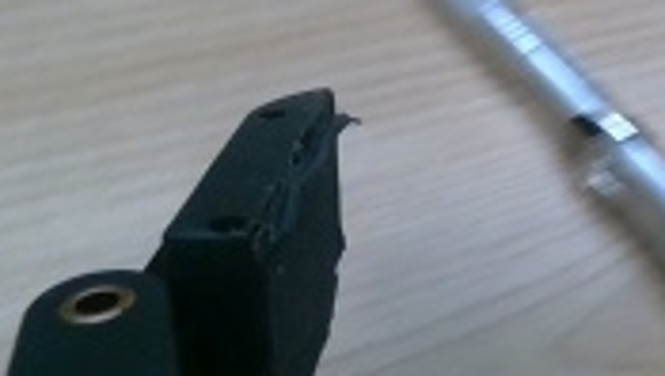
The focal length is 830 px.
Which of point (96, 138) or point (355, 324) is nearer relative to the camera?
point (355, 324)

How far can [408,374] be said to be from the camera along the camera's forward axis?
140 millimetres

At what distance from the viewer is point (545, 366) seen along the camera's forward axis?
13.9cm

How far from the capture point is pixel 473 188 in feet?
0.512

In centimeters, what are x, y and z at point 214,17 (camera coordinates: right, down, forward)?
(-2.5, -3.7, 18.0)

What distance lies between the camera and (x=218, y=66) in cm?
17.3

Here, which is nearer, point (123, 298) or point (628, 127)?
point (123, 298)

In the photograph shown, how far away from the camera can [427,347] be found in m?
0.141

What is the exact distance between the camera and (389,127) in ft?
0.538

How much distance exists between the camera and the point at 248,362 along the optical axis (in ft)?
0.257

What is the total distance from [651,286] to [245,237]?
96 millimetres

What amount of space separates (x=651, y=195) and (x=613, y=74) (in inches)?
1.36

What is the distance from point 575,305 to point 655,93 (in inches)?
2.04

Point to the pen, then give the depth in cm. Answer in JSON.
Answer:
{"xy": [541, 58], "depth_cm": 16.0}

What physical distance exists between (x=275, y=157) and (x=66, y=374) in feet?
0.102

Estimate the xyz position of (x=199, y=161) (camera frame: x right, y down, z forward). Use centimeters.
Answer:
(-2.4, -0.5, 16.2)

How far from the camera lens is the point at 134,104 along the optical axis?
0.169m
